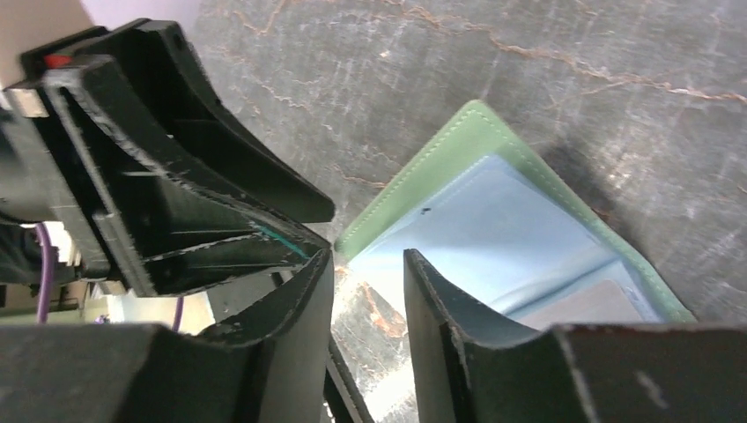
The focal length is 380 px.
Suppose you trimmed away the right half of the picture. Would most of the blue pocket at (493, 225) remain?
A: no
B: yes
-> A: no
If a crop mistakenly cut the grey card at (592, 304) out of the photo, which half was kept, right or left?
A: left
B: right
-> A: left
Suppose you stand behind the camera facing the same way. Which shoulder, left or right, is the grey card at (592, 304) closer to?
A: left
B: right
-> B: right
